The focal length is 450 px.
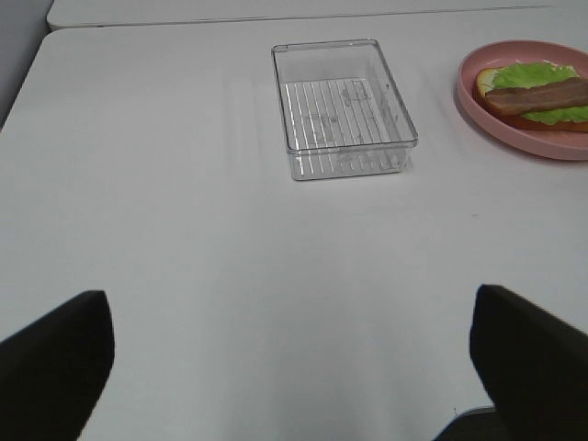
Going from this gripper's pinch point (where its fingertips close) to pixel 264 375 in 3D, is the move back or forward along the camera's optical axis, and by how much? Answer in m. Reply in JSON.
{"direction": "forward", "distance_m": 0.230}

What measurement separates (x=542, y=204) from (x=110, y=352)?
459mm

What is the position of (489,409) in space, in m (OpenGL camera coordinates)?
(0.146, -0.155, -0.340)

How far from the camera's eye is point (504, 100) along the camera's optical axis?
520 mm

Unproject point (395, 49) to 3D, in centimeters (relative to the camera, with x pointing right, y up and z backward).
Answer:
(14.6, 21.4, -64.5)

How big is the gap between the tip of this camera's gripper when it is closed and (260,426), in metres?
0.245

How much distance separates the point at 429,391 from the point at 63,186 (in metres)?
0.398

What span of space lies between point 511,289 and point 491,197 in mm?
108

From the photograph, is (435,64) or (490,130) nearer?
(490,130)

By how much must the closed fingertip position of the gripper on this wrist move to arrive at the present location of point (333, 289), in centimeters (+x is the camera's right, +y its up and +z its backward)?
(3.7, -4.7, -27.8)

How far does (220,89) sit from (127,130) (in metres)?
0.128

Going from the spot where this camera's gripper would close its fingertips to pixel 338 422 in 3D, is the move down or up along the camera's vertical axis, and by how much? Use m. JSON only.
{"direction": "down", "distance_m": 0.128}

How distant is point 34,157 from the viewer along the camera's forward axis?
1.643ft

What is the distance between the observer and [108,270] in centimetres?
41.0

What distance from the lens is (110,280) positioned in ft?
1.324

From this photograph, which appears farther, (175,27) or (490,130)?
(175,27)

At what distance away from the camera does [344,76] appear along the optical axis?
0.597 metres

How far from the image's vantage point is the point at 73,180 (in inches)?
18.87

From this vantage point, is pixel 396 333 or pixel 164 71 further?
pixel 164 71

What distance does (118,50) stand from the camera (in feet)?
2.087

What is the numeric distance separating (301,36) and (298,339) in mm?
459

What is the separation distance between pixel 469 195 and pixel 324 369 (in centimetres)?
24.0

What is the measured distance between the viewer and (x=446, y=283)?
1.326 feet

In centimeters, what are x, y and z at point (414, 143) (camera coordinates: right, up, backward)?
(12.2, 5.7, -45.4)

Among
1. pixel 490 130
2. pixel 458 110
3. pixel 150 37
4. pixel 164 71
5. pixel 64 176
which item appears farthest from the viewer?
pixel 150 37

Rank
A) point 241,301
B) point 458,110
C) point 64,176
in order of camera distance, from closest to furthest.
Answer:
point 241,301 < point 64,176 < point 458,110

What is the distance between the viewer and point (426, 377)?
1.152 feet
